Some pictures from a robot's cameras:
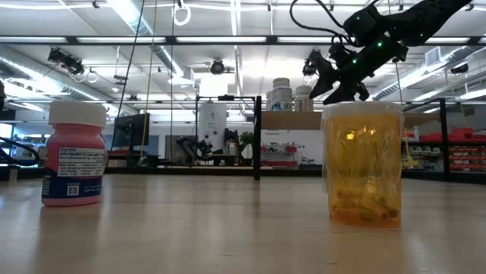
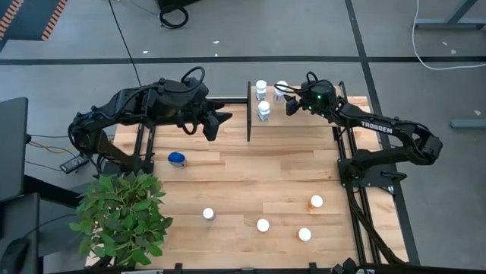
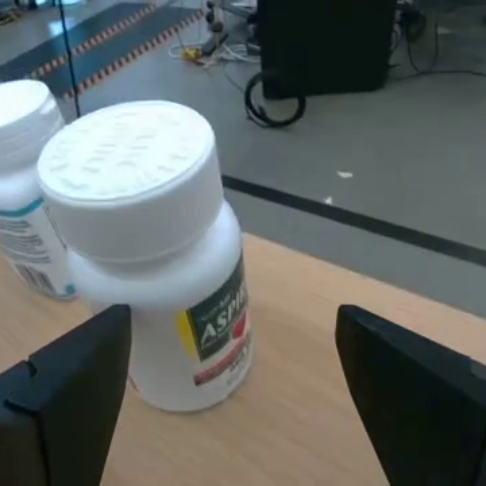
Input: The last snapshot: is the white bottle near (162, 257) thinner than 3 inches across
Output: Yes
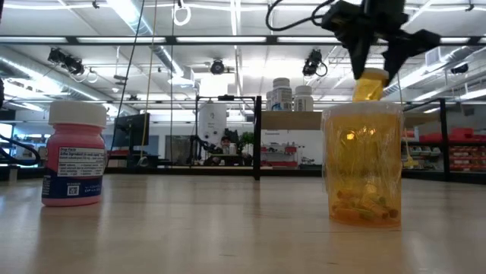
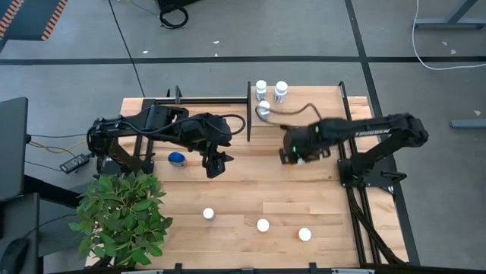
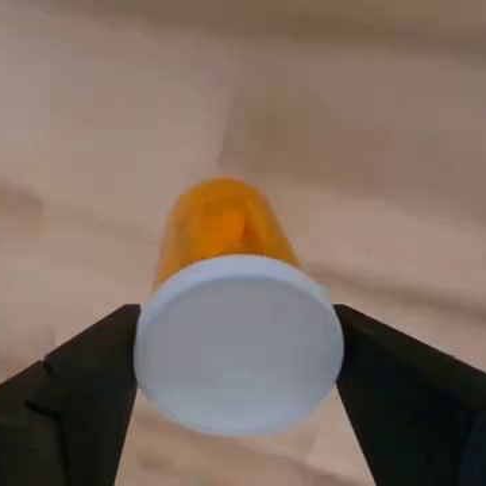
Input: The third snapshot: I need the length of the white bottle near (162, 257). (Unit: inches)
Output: Roughly 4.0 inches.
